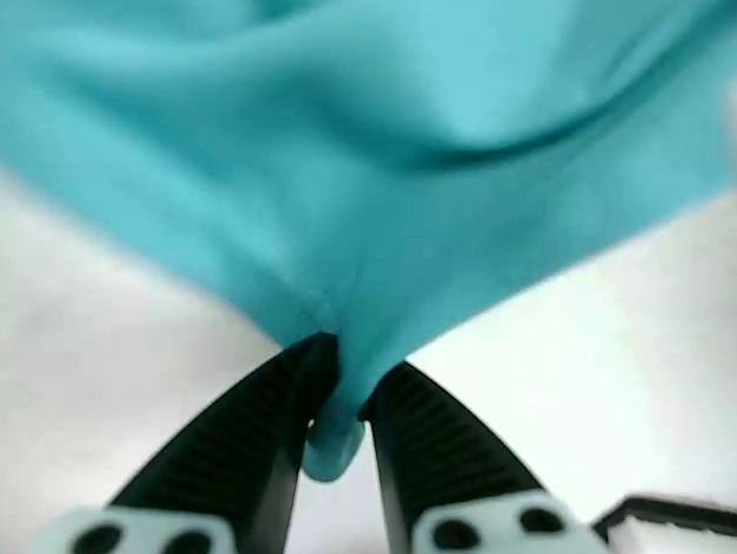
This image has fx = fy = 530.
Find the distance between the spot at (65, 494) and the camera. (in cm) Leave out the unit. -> 16.8
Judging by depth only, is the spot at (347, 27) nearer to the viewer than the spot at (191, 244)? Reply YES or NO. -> YES.
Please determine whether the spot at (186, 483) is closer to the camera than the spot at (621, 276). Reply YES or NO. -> YES.
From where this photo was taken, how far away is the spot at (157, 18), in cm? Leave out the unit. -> 10.5
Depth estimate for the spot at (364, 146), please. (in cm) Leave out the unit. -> 12.2
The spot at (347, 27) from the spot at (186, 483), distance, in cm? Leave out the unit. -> 8.7
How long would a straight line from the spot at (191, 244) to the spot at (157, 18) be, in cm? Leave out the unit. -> 4.8
